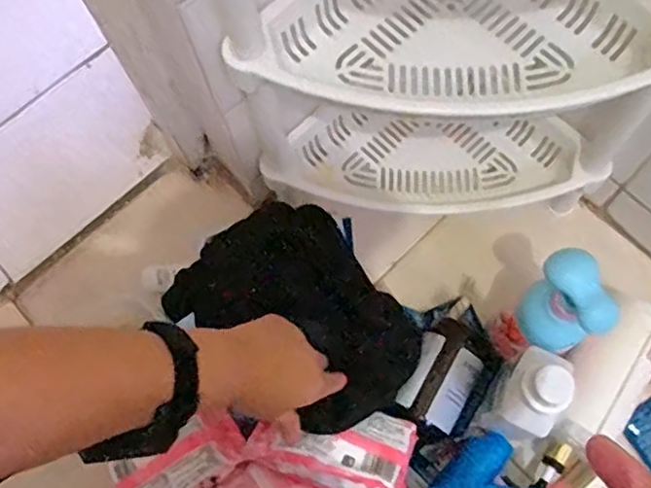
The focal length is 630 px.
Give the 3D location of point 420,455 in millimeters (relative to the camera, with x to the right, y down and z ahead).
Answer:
(105, 234, 700)

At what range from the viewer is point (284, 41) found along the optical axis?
56.5 cm

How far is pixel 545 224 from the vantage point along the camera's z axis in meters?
0.82

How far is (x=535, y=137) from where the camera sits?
75.7cm

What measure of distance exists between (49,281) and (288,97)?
1.292ft

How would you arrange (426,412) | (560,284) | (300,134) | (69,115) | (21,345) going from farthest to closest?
1. (69,115)
2. (300,134)
3. (426,412)
4. (560,284)
5. (21,345)

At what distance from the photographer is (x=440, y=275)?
793mm

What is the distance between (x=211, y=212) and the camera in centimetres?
84.7

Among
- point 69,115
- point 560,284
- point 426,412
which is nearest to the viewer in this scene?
point 560,284

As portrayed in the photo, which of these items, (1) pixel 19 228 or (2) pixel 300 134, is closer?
(2) pixel 300 134

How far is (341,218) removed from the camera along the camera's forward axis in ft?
2.64

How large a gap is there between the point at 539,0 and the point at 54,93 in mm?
663

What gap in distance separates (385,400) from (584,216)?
361 mm

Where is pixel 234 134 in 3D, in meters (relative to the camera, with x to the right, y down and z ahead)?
(-0.099, -0.119, 0.690)

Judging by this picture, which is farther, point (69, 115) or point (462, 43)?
point (69, 115)

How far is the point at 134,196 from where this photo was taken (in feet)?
2.76

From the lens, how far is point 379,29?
1.903 ft

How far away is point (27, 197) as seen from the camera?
92.0 cm

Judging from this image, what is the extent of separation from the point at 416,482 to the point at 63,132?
0.67m

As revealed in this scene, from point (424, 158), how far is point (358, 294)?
18.9cm

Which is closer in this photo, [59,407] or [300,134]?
[59,407]

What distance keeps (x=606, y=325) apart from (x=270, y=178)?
1.262 feet

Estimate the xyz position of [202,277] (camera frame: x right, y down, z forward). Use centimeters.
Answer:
(-13.8, 3.8, 71.2)
